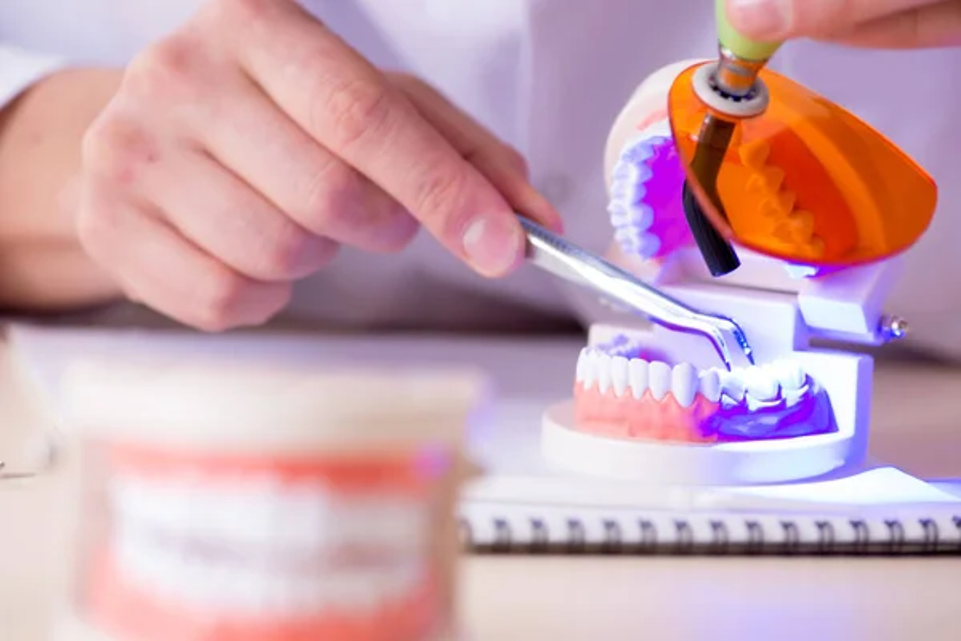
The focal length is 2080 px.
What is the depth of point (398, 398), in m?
0.306
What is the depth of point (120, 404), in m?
0.309
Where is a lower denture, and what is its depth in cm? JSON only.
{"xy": [695, 403], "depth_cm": 47.3}
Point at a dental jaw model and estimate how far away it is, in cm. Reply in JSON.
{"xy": [763, 290], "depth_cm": 51.3}
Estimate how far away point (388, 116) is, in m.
0.520
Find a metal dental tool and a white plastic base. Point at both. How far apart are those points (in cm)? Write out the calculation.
Metal dental tool: at (628, 290), depth ≈ 50.4 cm
White plastic base: at (727, 454), depth ≈ 46.3 cm
Gap across the image ≈ 4.2 cm
Depth gap = 50.4 - 46.3 = 4.1 cm
Straight-line distance = √(gap across the image² + depth gap²) = √(4.2² + 4.1²) = 5.9 cm
